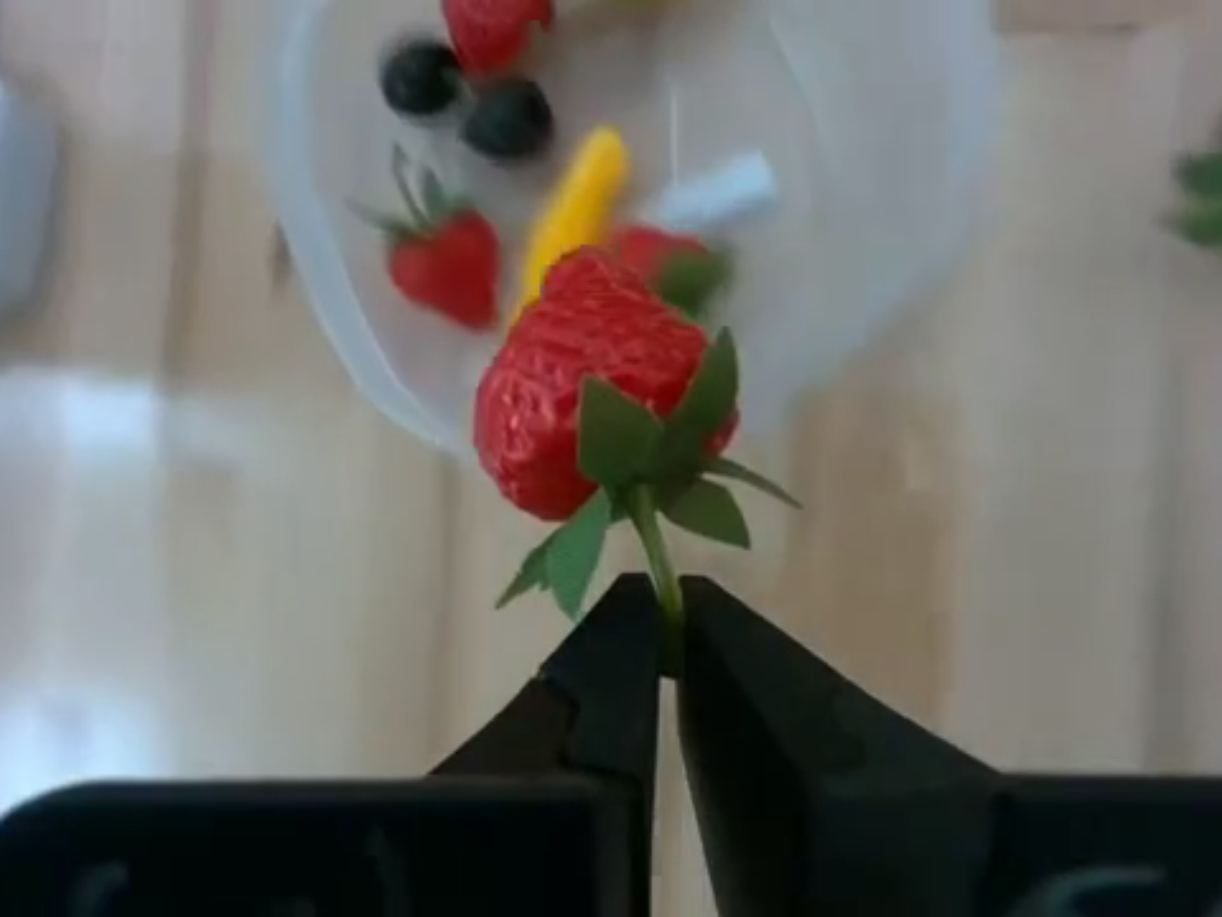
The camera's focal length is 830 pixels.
**Question:** Report the depth value at the carried strawberry near <607, 411>. Measure in millimetres. Leave out the unit.
**Answer:** 124

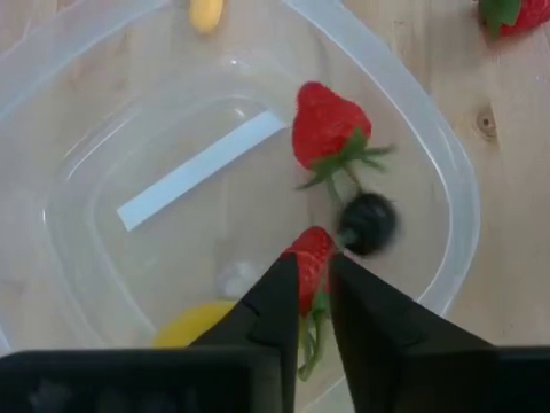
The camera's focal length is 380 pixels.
**Question:** Report the depth value at the dark berry near <369, 218>. Measure in millimetres. Leave out the unit.
**Answer:** 143

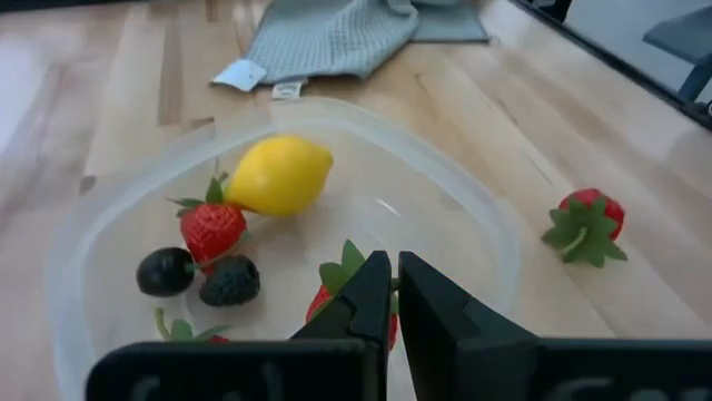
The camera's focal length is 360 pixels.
**Question:** Report the depth value at the lemon. Measure in millimetres. Leave out the unit.
**Answer:** 205

